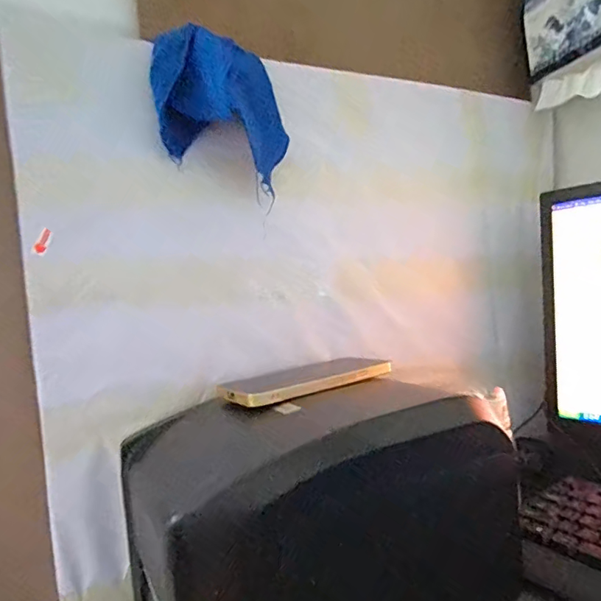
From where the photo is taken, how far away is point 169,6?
53.3 centimetres

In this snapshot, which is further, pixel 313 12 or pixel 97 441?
pixel 313 12

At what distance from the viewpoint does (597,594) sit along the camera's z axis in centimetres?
37.0

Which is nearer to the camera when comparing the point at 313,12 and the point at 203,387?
the point at 203,387

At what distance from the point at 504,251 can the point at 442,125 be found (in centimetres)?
19.8

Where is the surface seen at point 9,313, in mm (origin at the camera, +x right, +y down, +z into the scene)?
(-274, 12, 455)

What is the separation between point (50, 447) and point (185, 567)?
8.61 inches

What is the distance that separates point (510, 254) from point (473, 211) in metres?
0.084

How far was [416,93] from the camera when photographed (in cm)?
61.4

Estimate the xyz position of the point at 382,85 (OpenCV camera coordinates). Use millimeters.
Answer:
(101, -265, 596)

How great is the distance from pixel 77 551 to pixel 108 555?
27mm

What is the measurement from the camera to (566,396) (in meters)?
0.602

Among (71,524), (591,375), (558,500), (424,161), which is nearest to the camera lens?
(71,524)

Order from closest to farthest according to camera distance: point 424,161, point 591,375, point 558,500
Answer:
point 558,500, point 591,375, point 424,161

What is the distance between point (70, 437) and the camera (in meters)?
0.433

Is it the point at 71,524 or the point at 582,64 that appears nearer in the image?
the point at 71,524

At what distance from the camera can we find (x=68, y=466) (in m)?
0.430

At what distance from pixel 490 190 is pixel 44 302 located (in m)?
0.571

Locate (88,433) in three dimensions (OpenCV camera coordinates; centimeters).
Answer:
(-19.4, 12.1, 44.1)

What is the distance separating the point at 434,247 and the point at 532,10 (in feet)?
1.207

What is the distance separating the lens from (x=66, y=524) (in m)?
0.428

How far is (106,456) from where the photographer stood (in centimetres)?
44.6

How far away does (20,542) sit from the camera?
1.416 ft
